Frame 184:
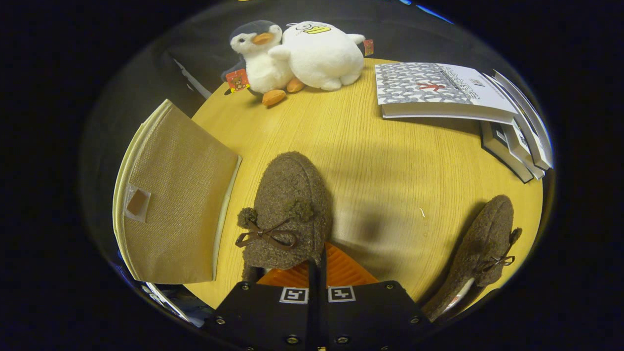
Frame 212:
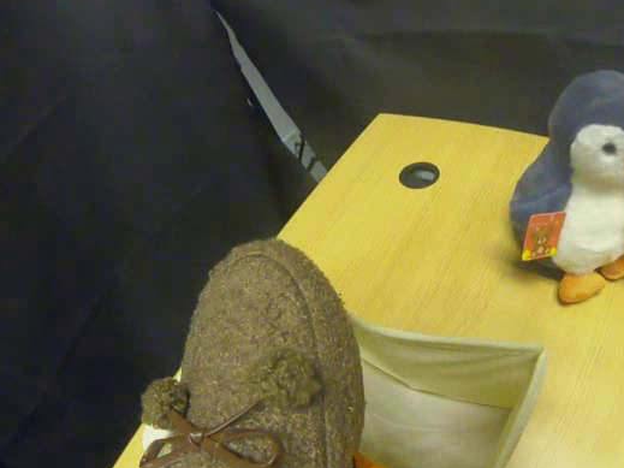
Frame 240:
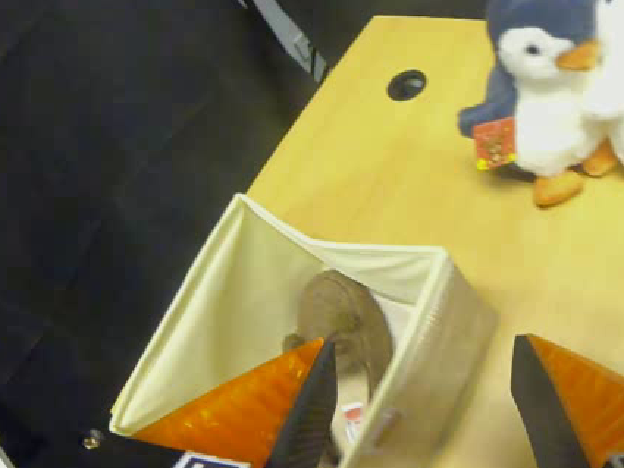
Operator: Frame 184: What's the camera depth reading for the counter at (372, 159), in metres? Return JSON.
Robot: {"estimate_m": 0.203}
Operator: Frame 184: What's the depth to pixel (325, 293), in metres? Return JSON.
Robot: {"estimate_m": 0.063}
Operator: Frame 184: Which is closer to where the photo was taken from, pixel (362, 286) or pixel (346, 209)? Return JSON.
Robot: {"estimate": "pixel (362, 286)"}
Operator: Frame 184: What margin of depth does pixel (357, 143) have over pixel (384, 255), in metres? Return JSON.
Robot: {"estimate_m": 0.068}
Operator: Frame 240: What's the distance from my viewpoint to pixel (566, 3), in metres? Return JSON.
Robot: {"estimate_m": 0.253}
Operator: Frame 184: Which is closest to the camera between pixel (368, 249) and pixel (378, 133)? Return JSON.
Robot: {"estimate": "pixel (368, 249)"}
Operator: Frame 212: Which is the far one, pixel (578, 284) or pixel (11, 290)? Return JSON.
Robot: {"estimate": "pixel (11, 290)"}
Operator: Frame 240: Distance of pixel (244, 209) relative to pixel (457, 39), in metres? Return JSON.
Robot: {"estimate_m": 0.429}
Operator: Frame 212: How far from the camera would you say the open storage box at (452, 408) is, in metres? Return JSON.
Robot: {"estimate_m": 0.294}
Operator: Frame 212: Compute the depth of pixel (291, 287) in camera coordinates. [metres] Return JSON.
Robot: {"estimate_m": 0.138}
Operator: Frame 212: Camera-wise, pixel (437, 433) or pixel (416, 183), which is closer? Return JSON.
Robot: {"estimate": "pixel (437, 433)"}
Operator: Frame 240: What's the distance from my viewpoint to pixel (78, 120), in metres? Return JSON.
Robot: {"estimate_m": 0.770}
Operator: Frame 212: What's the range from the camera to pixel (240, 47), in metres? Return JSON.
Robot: {"estimate_m": 0.790}
